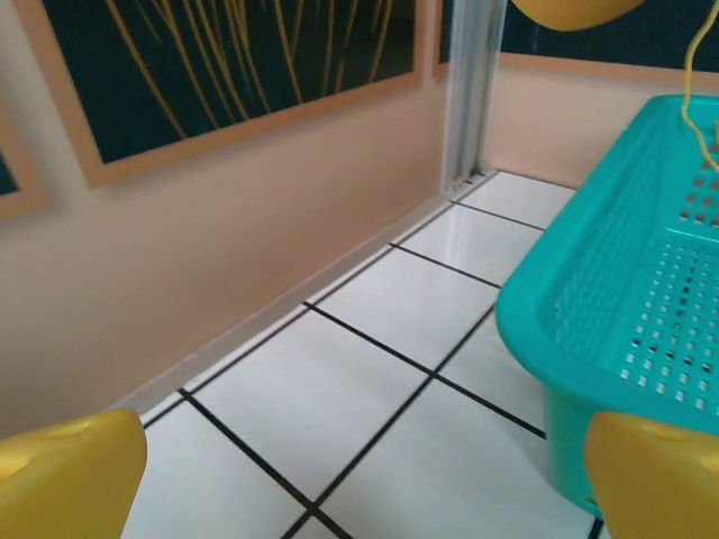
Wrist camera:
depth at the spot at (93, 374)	269 millimetres
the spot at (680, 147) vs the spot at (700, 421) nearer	The spot at (700, 421)
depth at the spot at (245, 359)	273 millimetres
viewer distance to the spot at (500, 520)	190 millimetres
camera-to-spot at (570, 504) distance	194 millimetres
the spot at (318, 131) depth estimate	365 millimetres
